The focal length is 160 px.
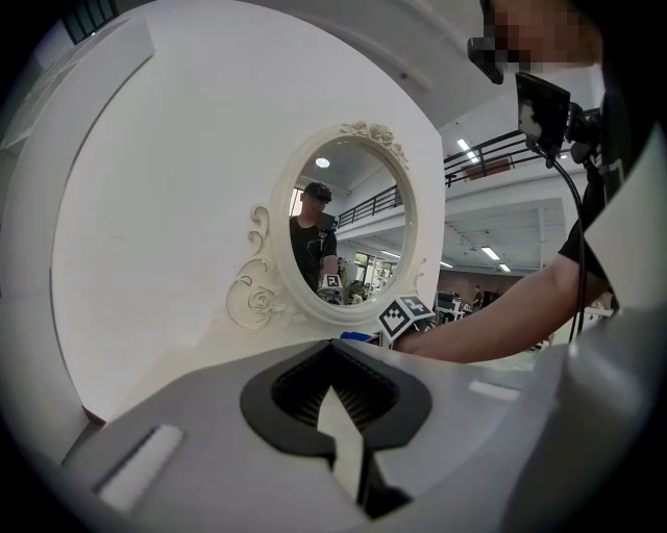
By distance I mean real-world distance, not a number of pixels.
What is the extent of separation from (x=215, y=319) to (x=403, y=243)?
0.656 m

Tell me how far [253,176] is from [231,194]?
0.242 feet

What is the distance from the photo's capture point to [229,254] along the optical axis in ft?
1.157

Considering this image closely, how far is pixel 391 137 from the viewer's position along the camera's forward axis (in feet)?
1.520

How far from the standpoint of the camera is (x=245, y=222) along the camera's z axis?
359 millimetres

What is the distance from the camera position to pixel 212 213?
0.336 m

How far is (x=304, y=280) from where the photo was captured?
1.309 feet

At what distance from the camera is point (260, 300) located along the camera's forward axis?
351 millimetres

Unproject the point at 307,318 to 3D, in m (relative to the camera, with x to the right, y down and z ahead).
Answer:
(-0.060, 0.148, 0.413)

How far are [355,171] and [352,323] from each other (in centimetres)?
49.7

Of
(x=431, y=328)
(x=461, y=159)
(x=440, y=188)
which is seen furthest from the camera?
(x=461, y=159)

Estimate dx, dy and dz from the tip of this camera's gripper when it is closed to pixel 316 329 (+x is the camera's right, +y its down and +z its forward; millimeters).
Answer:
(-47, 133, 315)

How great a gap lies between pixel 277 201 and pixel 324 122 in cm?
32.1

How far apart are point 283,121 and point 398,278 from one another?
64.5 centimetres

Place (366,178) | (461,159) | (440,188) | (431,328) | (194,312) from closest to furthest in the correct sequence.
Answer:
(431,328), (194,312), (366,178), (440,188), (461,159)

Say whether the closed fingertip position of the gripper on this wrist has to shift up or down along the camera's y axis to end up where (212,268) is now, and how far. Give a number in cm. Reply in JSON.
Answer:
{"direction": "up", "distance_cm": 4.3}

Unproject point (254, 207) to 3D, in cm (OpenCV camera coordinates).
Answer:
(-18.4, -13.8, 35.3)

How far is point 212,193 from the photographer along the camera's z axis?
1.084ft

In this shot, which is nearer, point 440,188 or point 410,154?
point 410,154

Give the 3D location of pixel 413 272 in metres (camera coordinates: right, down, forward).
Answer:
(0.306, 0.031, 0.541)

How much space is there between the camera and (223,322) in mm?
329

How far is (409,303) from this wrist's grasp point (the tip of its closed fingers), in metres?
0.215

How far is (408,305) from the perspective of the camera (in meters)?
0.267

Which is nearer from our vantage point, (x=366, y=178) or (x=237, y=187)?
(x=237, y=187)

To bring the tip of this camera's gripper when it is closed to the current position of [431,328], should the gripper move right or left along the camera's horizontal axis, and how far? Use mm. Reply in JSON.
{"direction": "right", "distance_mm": 178}

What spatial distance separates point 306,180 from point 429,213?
547mm

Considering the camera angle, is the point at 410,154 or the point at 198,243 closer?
the point at 198,243
